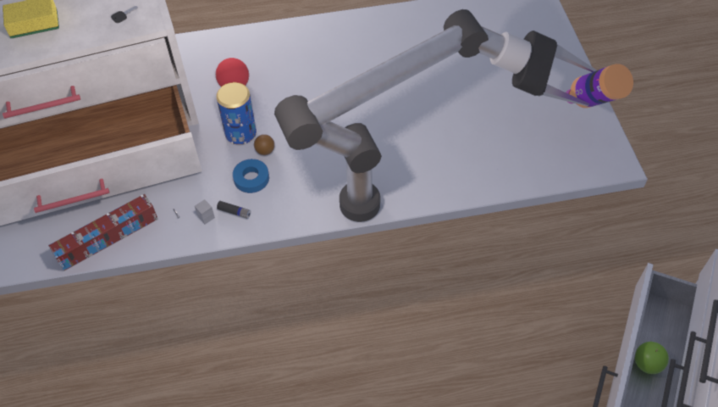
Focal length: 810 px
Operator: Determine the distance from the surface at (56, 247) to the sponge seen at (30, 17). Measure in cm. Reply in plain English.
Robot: Around 42cm, point to point.
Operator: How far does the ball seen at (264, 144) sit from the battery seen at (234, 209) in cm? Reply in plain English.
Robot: It's about 15cm.
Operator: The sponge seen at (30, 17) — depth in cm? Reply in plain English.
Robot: Its depth is about 146cm.
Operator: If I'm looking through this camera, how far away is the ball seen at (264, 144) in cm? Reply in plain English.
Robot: Somewhere near 162cm.
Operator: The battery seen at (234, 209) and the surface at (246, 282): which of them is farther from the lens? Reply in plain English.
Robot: Probably the surface at (246, 282).
